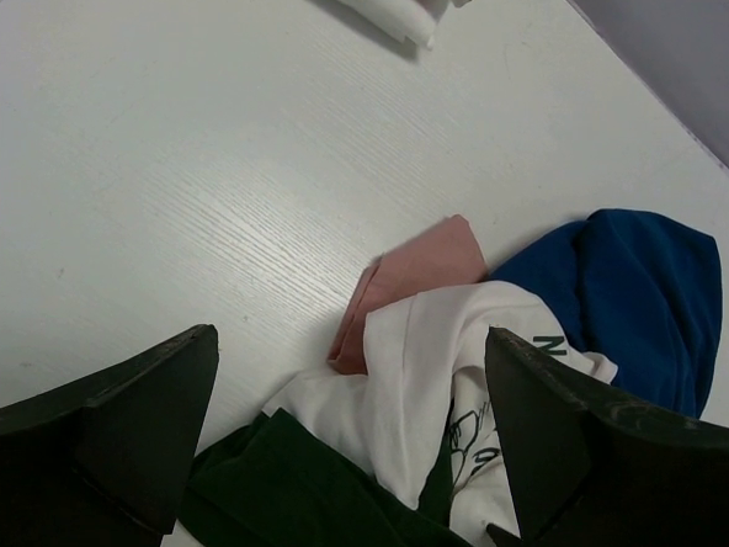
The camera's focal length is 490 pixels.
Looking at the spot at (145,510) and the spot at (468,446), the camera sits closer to the spot at (145,510).
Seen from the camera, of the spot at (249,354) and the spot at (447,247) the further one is the spot at (447,247).
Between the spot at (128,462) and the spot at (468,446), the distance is 282 millimetres.
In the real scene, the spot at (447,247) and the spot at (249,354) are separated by 188 millimetres, point to point.
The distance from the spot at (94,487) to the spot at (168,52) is 357 millimetres.
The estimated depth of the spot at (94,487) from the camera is 84 millimetres.
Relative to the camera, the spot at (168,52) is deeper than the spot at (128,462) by 265 millimetres.
